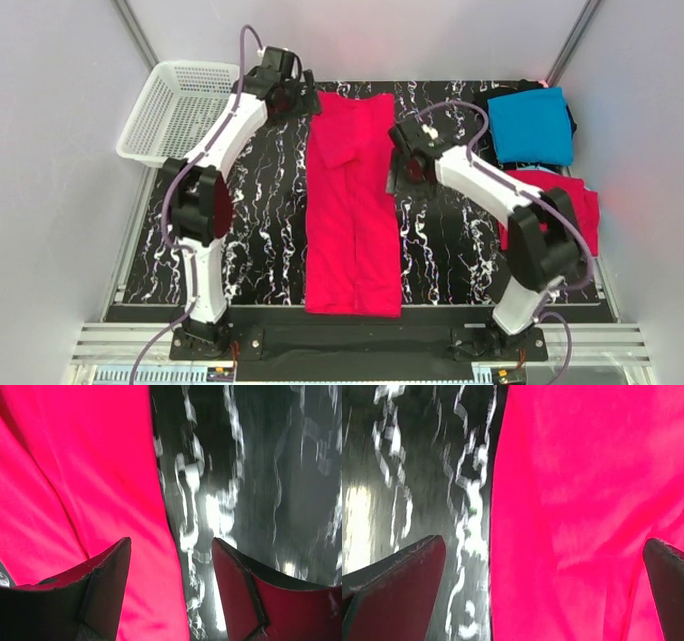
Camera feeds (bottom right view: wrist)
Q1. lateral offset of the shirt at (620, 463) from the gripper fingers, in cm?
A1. Right 6.3 cm.

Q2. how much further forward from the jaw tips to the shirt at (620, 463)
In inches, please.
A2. 5.6 in.

